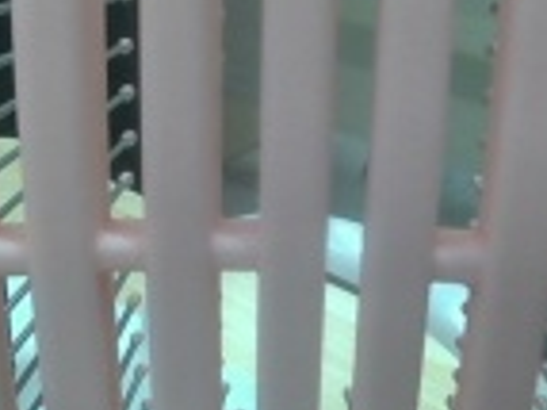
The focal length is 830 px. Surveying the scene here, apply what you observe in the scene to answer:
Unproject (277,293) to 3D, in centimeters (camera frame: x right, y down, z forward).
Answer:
(0.0, 0.7, 6.8)

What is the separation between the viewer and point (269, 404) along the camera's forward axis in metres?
0.070

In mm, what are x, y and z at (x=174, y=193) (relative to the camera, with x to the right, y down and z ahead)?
(-8, -1, 67)

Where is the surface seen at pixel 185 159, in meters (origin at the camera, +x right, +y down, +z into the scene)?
(-0.007, -0.004, 0.067)

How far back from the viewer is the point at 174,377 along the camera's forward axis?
70 mm

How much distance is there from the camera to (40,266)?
0.229 ft

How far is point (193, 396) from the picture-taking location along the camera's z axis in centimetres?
7.0

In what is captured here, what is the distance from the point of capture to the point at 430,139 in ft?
0.218

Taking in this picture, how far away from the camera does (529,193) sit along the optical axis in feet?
0.215

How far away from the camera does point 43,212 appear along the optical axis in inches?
2.72

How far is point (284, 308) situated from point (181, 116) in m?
0.018

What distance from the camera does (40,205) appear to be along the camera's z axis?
0.069m

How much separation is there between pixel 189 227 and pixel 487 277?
0.079ft

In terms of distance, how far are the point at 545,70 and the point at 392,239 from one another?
0.017 meters

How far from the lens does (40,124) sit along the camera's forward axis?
68 millimetres
